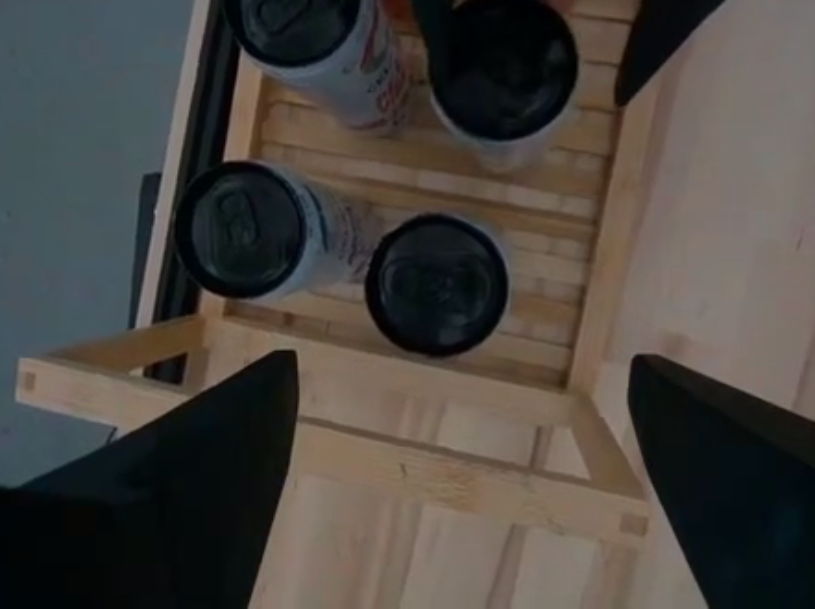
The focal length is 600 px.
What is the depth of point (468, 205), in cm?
37.9
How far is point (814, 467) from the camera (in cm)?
6.6
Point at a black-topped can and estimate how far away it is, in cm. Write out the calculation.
Location: (435, 283)
Edge pixels: (364, 286), (509, 286)
Size in pixels = 509 - 364 = 145 px
Physical size ≈ 5.5 cm
Depth = focal length * physical size / size in pixels = 600 * 5.5 / 145 = 22.8 cm
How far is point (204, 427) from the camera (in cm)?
7.2
